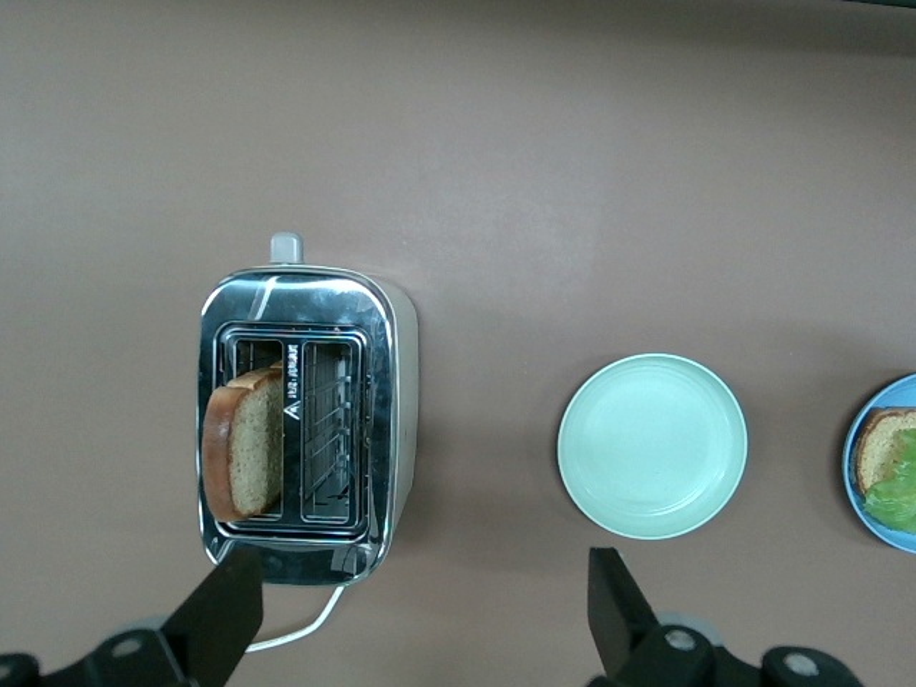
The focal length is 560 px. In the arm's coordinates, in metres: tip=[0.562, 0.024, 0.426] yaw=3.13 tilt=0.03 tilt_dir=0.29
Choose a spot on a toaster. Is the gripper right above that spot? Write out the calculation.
Toaster: at (338, 328)
Where the gripper would land: (465, 369)
Offset right in the image ≈ -0.088 m
Offset up in the image ≈ 0.056 m
Image right, in the arm's axes = (cos(yaw), sin(yaw)) = (cos(3.13), sin(3.13)) = (-1.000, 0.012)
Image up, in the arm's axes = (-sin(yaw), cos(yaw)) = (-0.012, -1.000)
Move = offset right × image right + offset up × image up = -0.088 × (-1.000, 0.012) + 0.056 × (-0.012, -1.000) = (0.087, -0.057) m
Goal = tip + move = (0.562, 0.024) + (0.087, -0.057) = (0.649, -0.033) m
Length of the move = √(0.087² + (-0.057)²) = 0.104 m
Lined up (within 0.02 m)? 0.104 ≥ 0.02, so no
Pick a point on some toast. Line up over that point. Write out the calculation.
Toast: at (244, 418)
Where the gripper would land: (465, 369)
Offset right in the image ≈ -0.151 m
Offset up in the image ≈ -0.005 m
Image right, in the arm's axes = (cos(yaw), sin(yaw)) = (cos(3.13), sin(3.13)) = (-1.000, 0.012)
Image up, in the arm's axes = (-sin(yaw), cos(yaw)) = (-0.012, -1.000)
Move = offset right × image right + offset up × image up = -0.151 × (-1.000, 0.012) + (-0.005) × (-0.012, -1.000) = (0.151, 0.003) m
Goal = tip + move = (0.562, 0.024) + (0.151, 0.003) = (0.713, 0.027) m
Length of the move = √(0.151² + 0.003²) = 0.151 m
Lined up before moving (within 0.02 m)? 0.151 ≥ 0.02, so no
